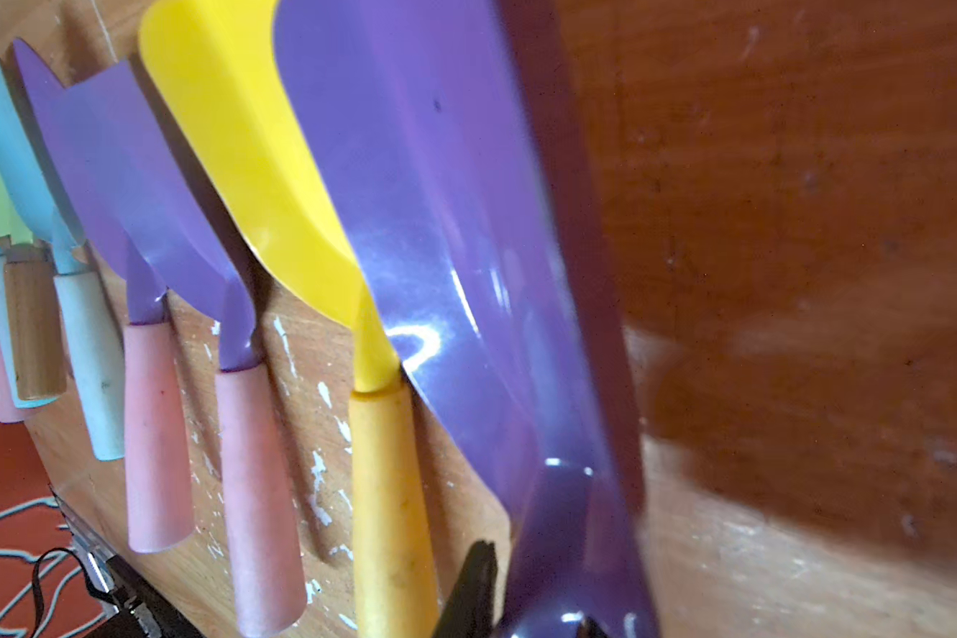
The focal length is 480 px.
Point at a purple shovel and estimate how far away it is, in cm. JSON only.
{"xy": [108, 126], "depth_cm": 16.5}
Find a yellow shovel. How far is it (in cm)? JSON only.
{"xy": [208, 27], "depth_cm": 11.8}
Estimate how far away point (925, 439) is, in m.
0.08
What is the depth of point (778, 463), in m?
0.09
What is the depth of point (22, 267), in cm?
30.3
